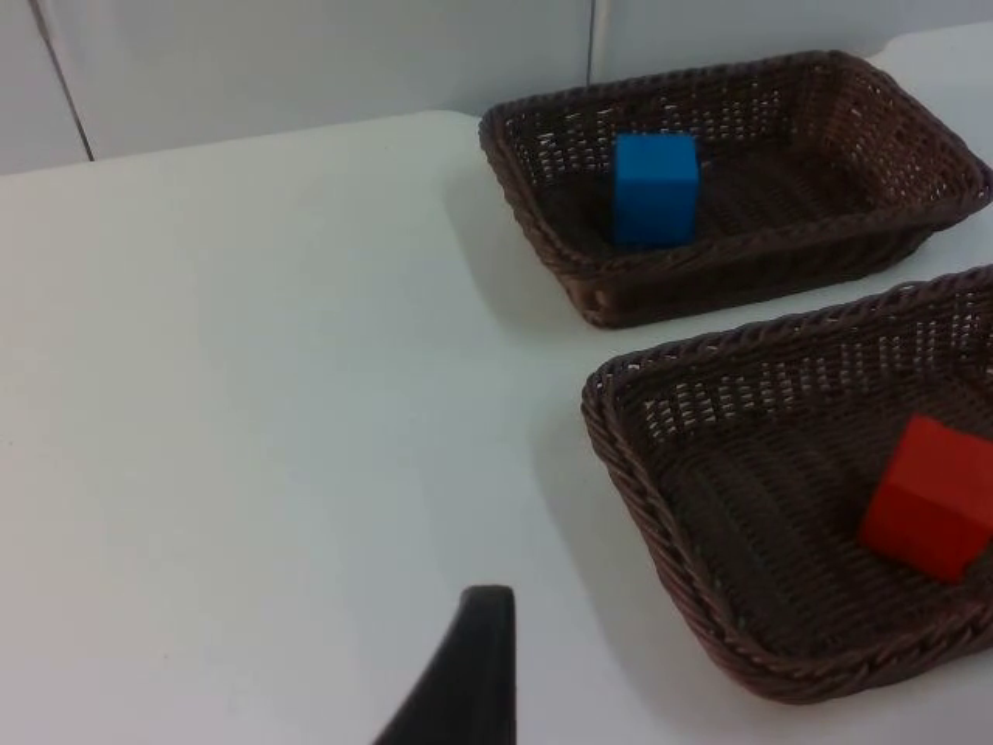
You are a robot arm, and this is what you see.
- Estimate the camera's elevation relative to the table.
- Approximately 40 cm
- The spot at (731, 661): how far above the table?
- Approximately 6 cm
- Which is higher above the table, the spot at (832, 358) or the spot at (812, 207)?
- The spot at (832, 358)
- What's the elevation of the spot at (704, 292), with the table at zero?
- Approximately 3 cm
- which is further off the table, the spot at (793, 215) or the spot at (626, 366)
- The spot at (626, 366)
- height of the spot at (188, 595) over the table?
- Approximately 0 cm
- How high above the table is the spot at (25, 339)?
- Approximately 0 cm
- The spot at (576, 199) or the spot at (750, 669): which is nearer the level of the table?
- The spot at (576, 199)
